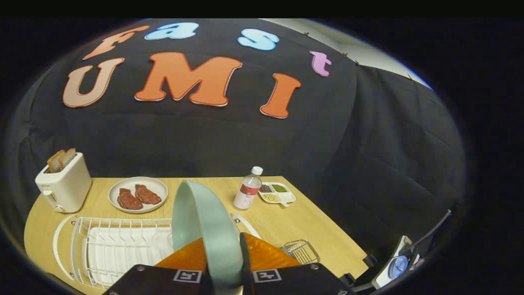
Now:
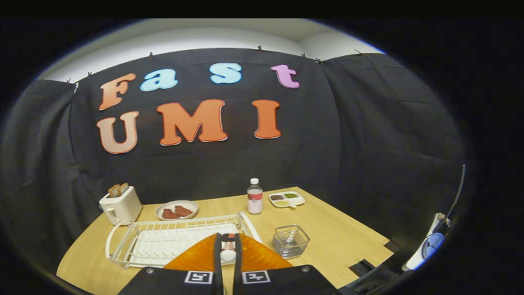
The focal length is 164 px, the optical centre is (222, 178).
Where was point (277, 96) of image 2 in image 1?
[302, 77]
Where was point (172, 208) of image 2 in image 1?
[132, 188]
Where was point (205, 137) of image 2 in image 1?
[199, 98]
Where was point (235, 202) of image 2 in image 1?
[214, 187]
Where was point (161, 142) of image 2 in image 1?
[137, 95]
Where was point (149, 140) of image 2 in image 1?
[122, 92]
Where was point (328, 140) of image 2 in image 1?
[329, 136]
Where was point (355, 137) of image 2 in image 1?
[358, 144]
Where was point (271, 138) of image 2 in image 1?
[275, 117]
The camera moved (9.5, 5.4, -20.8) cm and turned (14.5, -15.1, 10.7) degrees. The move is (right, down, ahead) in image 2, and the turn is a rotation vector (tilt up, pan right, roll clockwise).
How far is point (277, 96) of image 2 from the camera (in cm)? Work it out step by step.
In image 1: (302, 77)
Lens distortion: too large to triangulate
Depth by eye ≈ 76.8 cm
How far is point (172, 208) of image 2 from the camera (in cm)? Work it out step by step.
In image 1: (132, 188)
Lens distortion: too large to triangulate
Depth by eye ≈ 76.6 cm
